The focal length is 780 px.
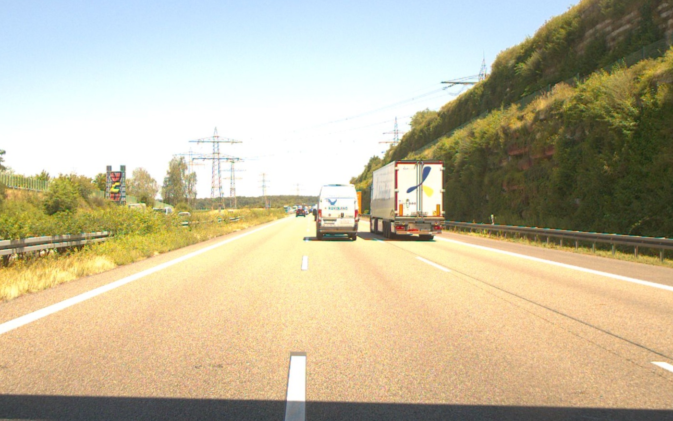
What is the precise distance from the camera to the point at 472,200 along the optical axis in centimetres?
6739

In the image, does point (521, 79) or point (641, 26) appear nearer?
point (641, 26)

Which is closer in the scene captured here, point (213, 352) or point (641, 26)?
point (213, 352)

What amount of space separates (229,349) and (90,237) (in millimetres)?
15747

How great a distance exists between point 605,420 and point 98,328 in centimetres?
639

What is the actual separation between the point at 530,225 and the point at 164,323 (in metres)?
31.0

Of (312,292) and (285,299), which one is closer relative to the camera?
(285,299)

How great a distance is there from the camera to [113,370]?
7.27m

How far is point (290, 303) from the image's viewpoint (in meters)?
12.6

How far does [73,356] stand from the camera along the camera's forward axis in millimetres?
7952

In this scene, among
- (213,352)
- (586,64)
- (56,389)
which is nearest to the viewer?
(56,389)

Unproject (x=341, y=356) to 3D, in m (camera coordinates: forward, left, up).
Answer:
(8.25, -0.05, -1.47)

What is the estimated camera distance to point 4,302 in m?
12.6

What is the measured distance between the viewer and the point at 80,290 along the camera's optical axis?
14.1 meters

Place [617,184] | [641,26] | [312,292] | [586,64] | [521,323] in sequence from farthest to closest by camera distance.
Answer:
[586,64] → [641,26] → [617,184] → [312,292] → [521,323]

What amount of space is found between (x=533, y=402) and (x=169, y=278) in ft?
38.6

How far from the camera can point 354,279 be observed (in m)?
17.1

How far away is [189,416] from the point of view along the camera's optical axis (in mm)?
5725

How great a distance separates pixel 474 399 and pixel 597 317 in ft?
18.6

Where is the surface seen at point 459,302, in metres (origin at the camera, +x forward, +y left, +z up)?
(13.02, -2.04, -1.46)

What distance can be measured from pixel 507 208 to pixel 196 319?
46.1 m

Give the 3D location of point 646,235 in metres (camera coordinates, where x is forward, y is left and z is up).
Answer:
(30.18, -11.89, -0.90)

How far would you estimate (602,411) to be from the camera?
5.95m
